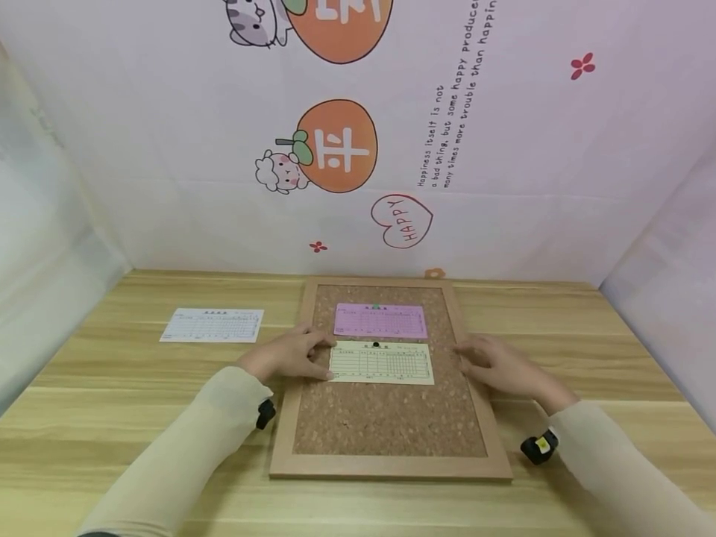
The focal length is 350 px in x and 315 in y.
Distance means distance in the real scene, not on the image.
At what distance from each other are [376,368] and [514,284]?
386 mm

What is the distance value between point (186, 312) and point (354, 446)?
0.407 metres

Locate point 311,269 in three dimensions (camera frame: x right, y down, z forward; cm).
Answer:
(-9.9, 0.3, 75.3)

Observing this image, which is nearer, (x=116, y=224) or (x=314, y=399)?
(x=314, y=399)

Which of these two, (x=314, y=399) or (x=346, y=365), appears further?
(x=346, y=365)

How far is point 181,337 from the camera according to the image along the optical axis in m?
0.614

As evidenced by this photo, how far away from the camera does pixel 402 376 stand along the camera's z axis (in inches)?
21.59

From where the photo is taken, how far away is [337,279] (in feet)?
2.438

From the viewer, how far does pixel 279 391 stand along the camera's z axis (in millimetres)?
521

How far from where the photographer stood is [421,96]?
1.575 feet

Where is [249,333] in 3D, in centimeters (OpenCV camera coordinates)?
(-19.1, 12.9, 62.7)

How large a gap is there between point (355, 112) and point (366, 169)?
9.7 centimetres

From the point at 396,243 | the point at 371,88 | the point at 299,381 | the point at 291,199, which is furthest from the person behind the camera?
the point at 396,243

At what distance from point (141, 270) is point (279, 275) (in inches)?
11.49

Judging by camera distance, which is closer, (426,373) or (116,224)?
(426,373)

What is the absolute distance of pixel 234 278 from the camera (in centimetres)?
75.1

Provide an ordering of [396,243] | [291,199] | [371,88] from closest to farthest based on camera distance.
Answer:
1. [371,88]
2. [291,199]
3. [396,243]

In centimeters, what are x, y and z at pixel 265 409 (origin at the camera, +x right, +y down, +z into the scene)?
(-11.2, 19.1, 43.2)

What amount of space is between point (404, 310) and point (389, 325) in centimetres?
5.4

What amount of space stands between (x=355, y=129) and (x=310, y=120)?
0.066 m

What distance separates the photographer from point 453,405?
0.513 m

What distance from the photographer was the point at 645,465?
14.11 inches

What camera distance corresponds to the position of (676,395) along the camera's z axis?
1.840 ft
